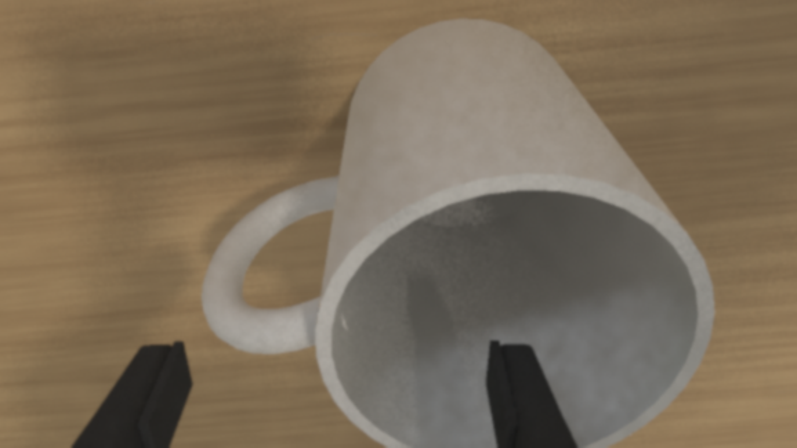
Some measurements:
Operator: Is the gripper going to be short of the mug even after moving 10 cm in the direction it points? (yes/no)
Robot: No
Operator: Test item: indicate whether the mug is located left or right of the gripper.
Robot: Right
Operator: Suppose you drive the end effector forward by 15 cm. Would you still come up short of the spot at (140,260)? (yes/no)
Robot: No
